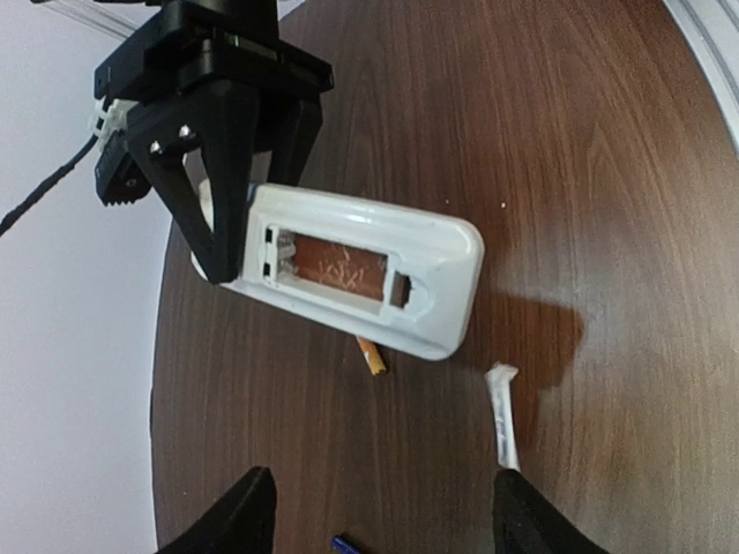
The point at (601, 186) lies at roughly 20.0 cm from the camera.
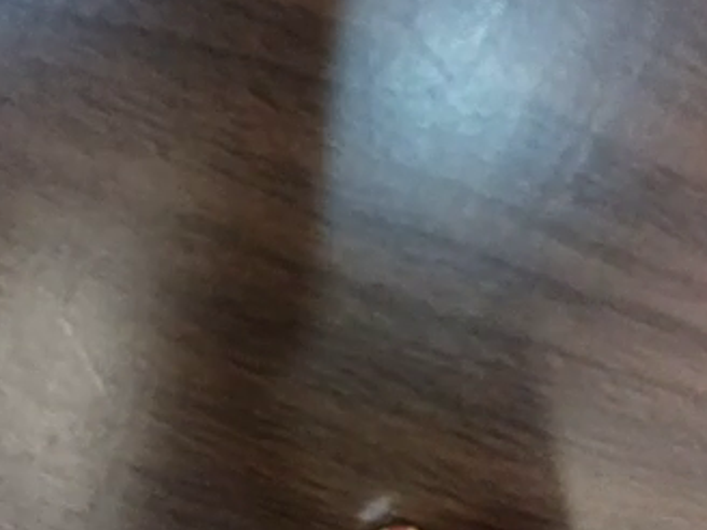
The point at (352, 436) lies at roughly 8.4 cm from the camera.
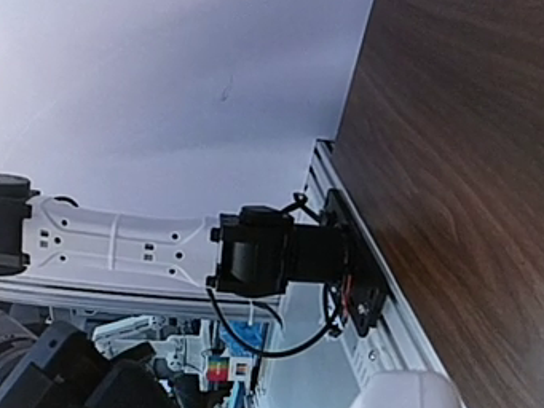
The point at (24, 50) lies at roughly 63.0 cm from the camera.
